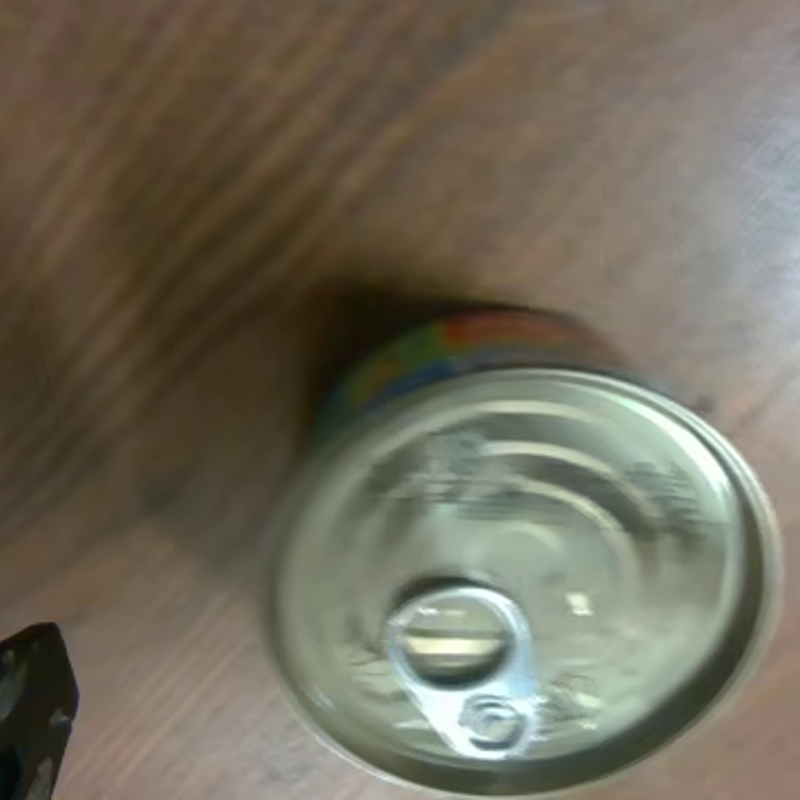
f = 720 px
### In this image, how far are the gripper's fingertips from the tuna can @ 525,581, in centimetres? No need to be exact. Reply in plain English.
About 2 cm straight-line.

